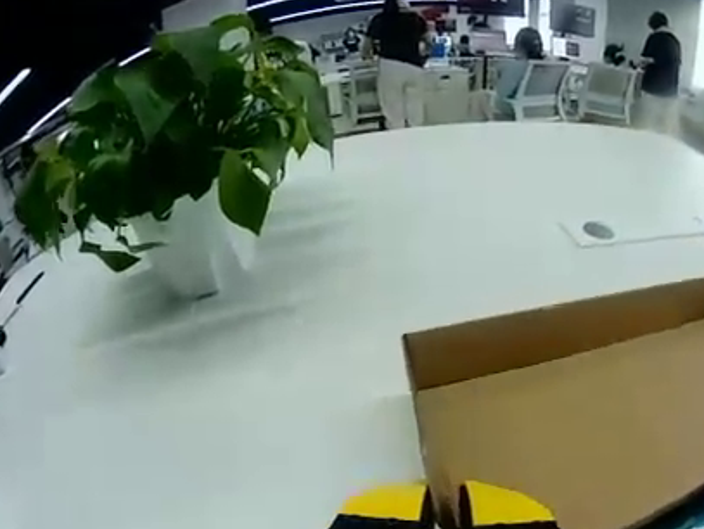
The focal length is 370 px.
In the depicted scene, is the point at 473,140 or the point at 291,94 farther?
the point at 473,140

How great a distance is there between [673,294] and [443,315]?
0.675 feet

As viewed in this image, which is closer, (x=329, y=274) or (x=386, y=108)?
(x=329, y=274)

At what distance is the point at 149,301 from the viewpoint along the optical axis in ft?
1.439

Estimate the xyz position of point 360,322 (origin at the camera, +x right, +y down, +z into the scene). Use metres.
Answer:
(0.007, 0.052, 0.324)

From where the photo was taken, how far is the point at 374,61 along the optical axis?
238.3 cm

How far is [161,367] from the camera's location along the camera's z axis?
0.332 meters

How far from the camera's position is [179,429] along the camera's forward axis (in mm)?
264

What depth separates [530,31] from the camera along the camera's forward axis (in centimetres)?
180.8

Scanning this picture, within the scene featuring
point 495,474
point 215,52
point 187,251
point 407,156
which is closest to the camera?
point 495,474

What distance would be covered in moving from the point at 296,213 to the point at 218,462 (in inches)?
15.04

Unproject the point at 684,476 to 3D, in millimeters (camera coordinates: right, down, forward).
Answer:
(131, 85, 82)

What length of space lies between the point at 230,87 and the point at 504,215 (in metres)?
0.358

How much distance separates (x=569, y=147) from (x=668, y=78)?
9.249 ft

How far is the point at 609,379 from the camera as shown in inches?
7.05

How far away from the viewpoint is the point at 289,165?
0.768 m

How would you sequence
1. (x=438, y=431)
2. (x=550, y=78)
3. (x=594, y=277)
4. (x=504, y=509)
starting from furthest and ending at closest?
(x=550, y=78)
(x=594, y=277)
(x=438, y=431)
(x=504, y=509)

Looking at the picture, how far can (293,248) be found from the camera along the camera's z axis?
0.461 m

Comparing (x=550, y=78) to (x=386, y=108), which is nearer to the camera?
(x=550, y=78)

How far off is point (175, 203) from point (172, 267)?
0.095m

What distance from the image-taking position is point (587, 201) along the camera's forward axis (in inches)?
17.54

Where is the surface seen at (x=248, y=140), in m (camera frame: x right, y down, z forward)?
(-0.106, -0.120, 0.333)

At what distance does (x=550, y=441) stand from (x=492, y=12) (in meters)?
3.233
